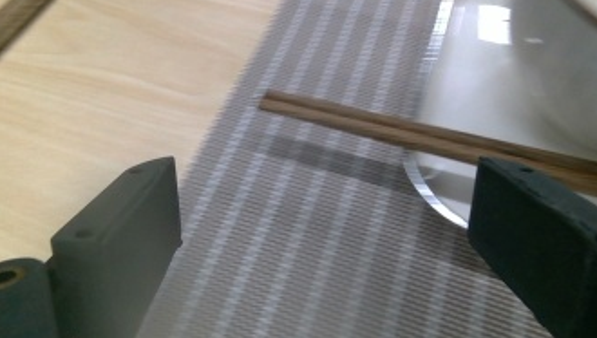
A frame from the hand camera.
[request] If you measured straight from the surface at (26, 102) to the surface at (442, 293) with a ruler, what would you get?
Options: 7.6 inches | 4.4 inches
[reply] 7.6 inches
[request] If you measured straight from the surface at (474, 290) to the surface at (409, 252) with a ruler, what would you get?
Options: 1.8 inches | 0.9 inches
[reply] 0.9 inches
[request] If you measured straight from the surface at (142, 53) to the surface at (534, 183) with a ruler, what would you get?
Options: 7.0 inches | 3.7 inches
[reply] 7.0 inches
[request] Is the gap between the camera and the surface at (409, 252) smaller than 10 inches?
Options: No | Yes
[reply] Yes
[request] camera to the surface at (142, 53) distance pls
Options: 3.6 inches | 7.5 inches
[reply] 7.5 inches
